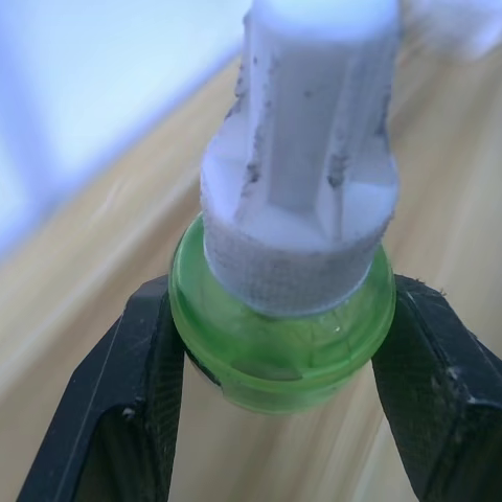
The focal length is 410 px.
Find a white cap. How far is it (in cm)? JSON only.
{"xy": [295, 220], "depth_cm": 5.4}
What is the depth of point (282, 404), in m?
0.067
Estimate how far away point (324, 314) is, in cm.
6.4
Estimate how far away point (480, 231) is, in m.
0.206
